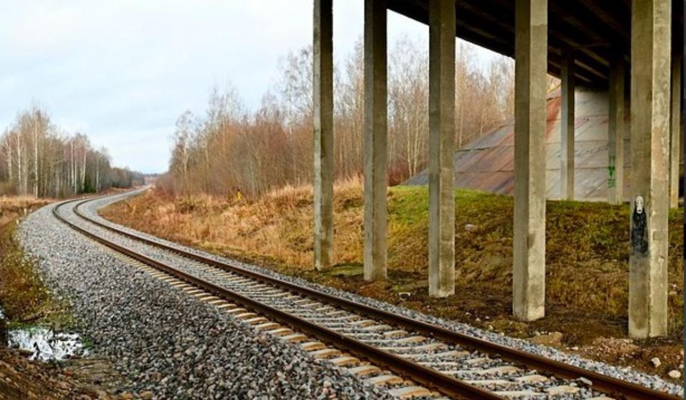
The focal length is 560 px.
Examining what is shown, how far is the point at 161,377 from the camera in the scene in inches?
245

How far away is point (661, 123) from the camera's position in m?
7.30

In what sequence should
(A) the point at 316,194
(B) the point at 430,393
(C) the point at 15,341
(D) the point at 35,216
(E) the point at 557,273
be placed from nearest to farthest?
(B) the point at 430,393 → (C) the point at 15,341 → (E) the point at 557,273 → (A) the point at 316,194 → (D) the point at 35,216

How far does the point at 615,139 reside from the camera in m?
18.6

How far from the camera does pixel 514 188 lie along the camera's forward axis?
848 centimetres

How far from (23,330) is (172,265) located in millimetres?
4827

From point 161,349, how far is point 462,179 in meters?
18.9

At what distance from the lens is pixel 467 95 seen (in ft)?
140

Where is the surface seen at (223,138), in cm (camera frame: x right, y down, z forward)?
(-829, -429, 3925)

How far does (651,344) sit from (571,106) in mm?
14074

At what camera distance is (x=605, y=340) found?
7.28 meters

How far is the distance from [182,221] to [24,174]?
41358 mm

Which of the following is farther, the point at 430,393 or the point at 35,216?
the point at 35,216

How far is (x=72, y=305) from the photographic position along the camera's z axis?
1004 centimetres

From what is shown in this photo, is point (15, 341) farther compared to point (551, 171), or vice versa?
point (551, 171)

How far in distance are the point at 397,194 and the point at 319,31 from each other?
8001mm

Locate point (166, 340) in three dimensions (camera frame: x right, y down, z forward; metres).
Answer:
(-2.31, 1.84, 7.36)

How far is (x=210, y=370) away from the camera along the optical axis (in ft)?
19.8

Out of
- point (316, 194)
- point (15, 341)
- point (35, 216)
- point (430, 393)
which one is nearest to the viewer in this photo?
point (430, 393)

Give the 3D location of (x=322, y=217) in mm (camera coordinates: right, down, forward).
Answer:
(-493, 419, 13336)

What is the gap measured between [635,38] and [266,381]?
21.1 feet

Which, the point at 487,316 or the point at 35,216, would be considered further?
the point at 35,216

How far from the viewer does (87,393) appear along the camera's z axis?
5695mm
